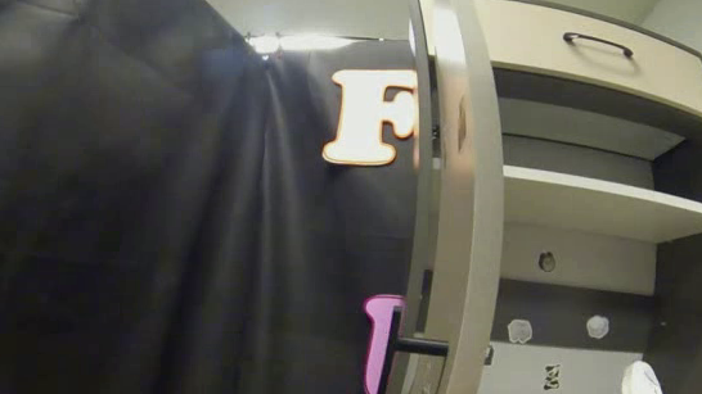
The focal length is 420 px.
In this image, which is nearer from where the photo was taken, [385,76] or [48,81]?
[48,81]

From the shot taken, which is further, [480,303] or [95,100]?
[95,100]

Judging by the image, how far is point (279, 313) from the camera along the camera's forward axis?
40.79 inches

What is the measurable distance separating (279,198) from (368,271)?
329 millimetres

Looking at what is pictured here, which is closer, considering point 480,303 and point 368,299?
point 480,303

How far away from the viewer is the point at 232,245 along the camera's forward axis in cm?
99.4

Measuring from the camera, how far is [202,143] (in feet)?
2.854

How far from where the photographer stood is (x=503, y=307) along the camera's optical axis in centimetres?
63.8

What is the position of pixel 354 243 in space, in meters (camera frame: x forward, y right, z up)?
(1.058, 0.009, -0.133)

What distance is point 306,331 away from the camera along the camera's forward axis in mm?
1017

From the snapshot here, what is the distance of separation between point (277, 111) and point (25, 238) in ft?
2.914

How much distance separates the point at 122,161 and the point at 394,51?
2.722 feet

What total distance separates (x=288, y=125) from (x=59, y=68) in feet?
2.486

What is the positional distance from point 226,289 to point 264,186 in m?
0.345

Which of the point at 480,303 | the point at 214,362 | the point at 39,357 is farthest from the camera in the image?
the point at 214,362

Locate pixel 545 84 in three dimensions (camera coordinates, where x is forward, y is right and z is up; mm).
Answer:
(531, 292, 191)

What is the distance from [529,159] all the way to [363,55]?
25.43 inches

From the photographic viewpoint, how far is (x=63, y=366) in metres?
0.432

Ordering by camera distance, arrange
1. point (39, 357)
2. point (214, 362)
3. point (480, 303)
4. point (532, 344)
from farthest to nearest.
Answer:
point (214, 362) → point (532, 344) → point (39, 357) → point (480, 303)

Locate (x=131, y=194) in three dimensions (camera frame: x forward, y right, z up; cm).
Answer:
(61.7, -36.1, 1.4)

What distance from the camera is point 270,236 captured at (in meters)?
1.091

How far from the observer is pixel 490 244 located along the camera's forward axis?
19.5 centimetres

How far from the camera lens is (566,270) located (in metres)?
0.648
